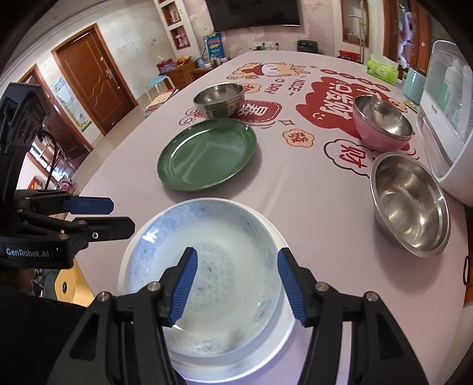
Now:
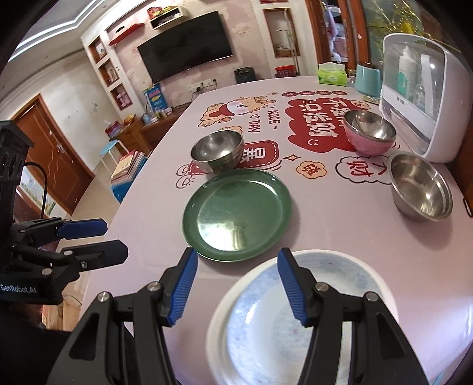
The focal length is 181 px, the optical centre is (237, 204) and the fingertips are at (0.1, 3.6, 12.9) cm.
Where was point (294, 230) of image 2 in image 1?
[244, 183]
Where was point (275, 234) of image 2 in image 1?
[220, 179]
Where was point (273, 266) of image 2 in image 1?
[196, 202]
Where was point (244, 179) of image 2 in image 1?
[227, 128]
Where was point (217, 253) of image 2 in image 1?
[172, 180]
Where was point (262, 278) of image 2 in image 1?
[184, 209]
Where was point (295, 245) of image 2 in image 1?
[235, 196]
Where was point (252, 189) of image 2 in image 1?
[228, 138]
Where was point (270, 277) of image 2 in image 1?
[191, 211]
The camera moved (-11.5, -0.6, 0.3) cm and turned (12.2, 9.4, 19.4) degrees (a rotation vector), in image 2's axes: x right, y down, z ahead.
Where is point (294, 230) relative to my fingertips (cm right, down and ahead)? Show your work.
Match in image 1: (244, 183)
Lens distortion: small
With the camera's turn undone = (244, 183) rotated by (-12.2, -9.4, -19.4) degrees = (214, 225)
Disparity in x = 214 − 294 = -80 px
Pixels from centre = 214 − 237 = -23 px
Depth = (focal length × move right − pixels from centre × move ahead) ÷ disparity = (181 × (-11.5) − (-23) × 0.3) ÷ (-80) = (-2081.5 − (-6.9)) ÷ (-80) = -2074.6 ÷ (-80) = 25.9 cm
Right of the camera ≈ 8.5 cm
Down from the camera ≈ 3.9 cm
Offset = (right, down, depth) − fingertips = (8.5, 3.9, 25.9) − (0.1, 3.6, 12.9) = (8.4, 0.3, 13.0) cm
If I closed now, would that point be between the fingertips? no
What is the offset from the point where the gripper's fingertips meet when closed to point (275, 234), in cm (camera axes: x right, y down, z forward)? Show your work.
Match in image 1: (220, 179)
Lens distortion: small
With the camera's turn undone = (220, 179) rotated by (-12.2, -9.4, -19.4) degrees = (189, 229)
Disparity in x = 189 − 275 = -86 px
Pixels from centre = 189 − 237 = -48 px
Depth = (focal length × move right − pixels from centre × move ahead) ÷ disparity = (181 × (-11.5) − (-48) × 0.3) ÷ (-86) = (-2081.5 − (-14.4)) ÷ (-86) = -2067.1 ÷ (-86) = 24.0 cm
Right of the camera ≈ 5.2 cm
Down from the camera ≈ 4.2 cm
Offset = (right, down, depth) − fingertips = (5.2, 4.2, 24.0) − (0.1, 3.6, 12.9) = (5.1, 0.6, 11.1) cm
If I closed now, would that point be between the fingertips? no
